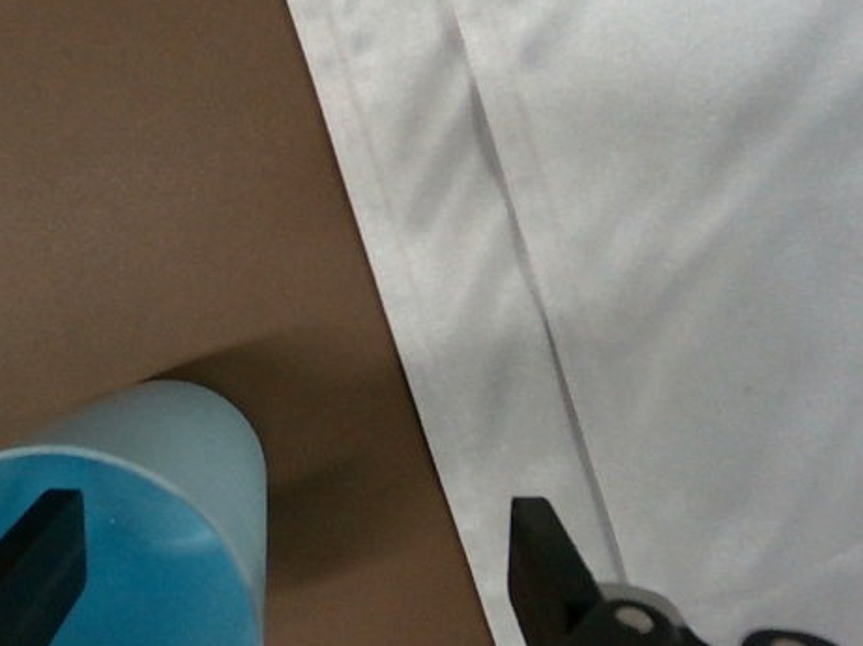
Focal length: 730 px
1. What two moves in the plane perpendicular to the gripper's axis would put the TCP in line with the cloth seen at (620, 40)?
It's 3.4 inches to the right and 4.7 inches up.
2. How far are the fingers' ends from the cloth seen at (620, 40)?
About 6.1 inches from the cloth seen at (620, 40).
